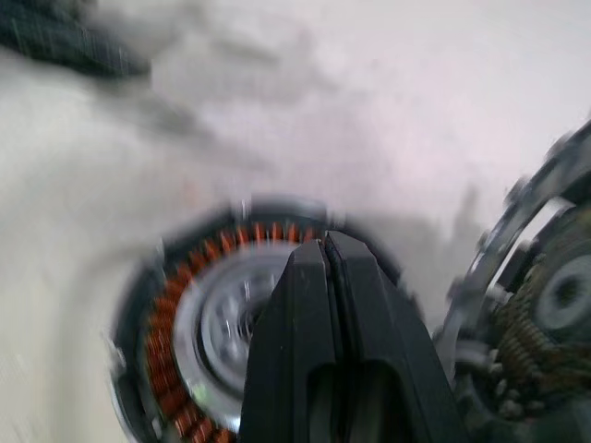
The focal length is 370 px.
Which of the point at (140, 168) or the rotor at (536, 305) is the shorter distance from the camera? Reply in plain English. Should be the rotor at (536, 305).
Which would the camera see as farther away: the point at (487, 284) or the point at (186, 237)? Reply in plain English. The point at (186, 237) is deeper.
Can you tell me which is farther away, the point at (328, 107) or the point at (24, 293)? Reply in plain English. The point at (328, 107).
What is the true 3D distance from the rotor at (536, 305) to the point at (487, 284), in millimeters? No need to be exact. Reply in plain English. roughly 12 millimeters
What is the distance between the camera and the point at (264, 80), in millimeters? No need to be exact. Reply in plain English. It's roughly 222 millimeters from the lens.
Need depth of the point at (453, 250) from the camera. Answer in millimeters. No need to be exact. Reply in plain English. Its depth is about 156 millimeters.
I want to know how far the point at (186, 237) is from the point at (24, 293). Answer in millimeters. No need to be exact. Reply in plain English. 66 millimeters
